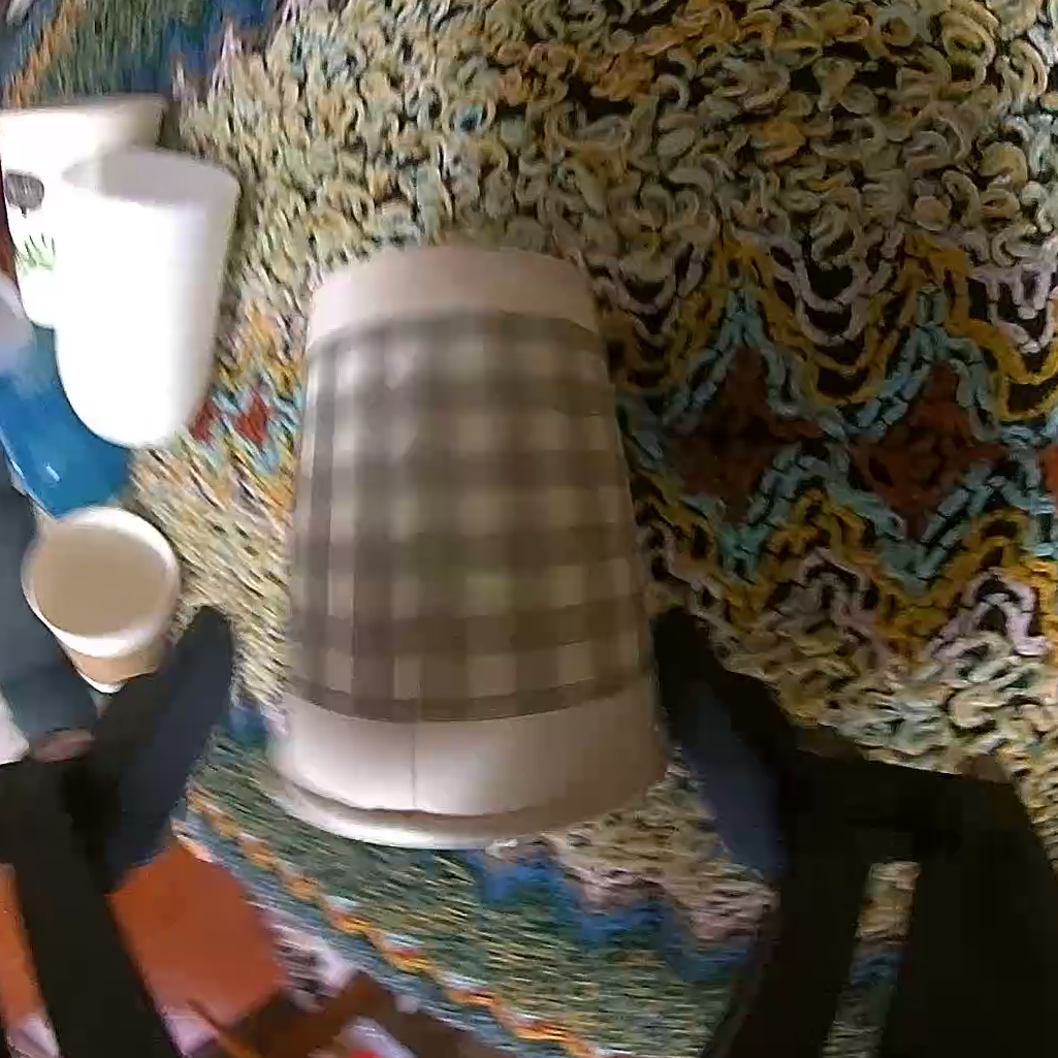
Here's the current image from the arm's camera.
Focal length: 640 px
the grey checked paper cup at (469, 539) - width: 5.1 cm.
